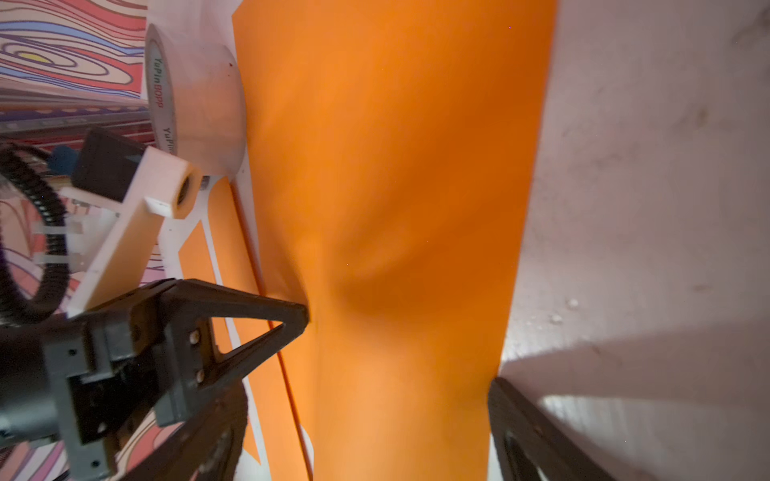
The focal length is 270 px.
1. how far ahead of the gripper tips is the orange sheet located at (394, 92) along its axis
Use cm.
5
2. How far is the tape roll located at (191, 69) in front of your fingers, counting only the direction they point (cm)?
14
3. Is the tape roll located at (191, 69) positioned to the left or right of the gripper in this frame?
left
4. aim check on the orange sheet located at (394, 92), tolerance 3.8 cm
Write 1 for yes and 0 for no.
0
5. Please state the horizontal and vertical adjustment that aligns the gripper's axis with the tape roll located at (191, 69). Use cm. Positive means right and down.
-12, -10
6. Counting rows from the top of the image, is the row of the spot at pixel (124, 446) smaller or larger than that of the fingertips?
larger
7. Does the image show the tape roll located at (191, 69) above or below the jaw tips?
above
